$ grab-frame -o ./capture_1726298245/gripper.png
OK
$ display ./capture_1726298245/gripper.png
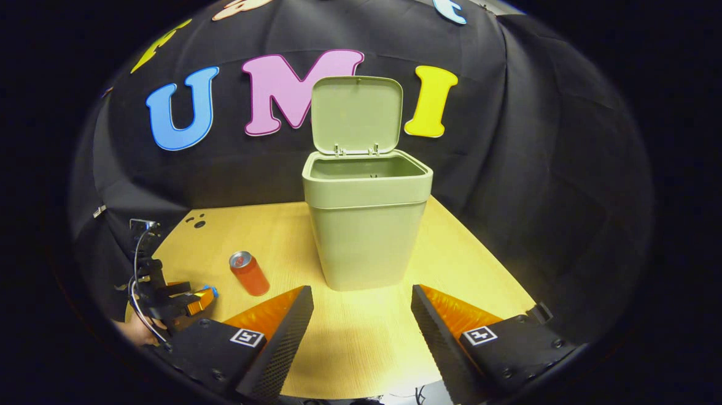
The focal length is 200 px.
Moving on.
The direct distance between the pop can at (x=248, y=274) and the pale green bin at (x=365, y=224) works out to 0.267 meters.
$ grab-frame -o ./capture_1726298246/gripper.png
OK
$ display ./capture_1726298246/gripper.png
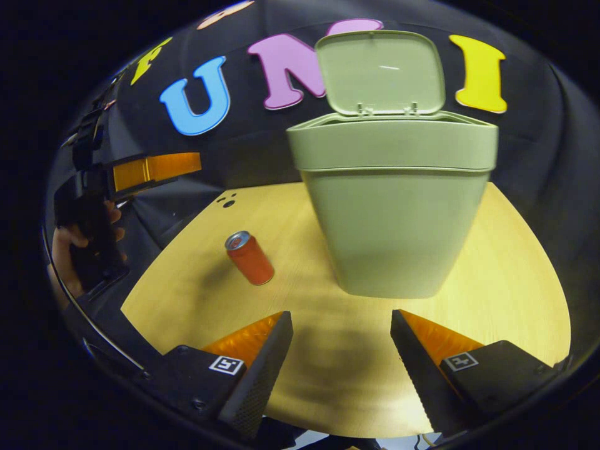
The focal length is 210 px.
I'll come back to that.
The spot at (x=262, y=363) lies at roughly 0.078 meters from the camera.
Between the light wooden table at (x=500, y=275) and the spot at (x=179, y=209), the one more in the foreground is the light wooden table at (x=500, y=275).
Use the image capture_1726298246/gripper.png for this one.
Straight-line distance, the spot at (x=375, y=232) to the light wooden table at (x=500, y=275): 0.307 meters.
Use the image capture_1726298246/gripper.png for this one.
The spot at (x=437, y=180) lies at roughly 0.141 meters from the camera.
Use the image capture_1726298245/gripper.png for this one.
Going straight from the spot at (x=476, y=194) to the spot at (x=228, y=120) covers 1.060 meters.
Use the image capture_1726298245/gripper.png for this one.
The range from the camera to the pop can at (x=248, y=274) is 0.330 meters.
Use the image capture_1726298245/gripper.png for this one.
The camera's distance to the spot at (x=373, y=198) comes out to 0.277 meters.
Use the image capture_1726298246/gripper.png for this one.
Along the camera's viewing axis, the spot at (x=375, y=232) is 0.209 meters out.
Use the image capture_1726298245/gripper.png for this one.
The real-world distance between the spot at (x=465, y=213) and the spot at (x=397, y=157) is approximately 0.684 meters.
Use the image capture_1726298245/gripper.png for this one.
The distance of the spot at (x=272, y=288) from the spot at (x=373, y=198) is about 0.347 meters.
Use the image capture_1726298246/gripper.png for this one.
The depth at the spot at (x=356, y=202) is 0.191 meters.
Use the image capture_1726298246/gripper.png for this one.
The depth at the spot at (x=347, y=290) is 0.320 meters.
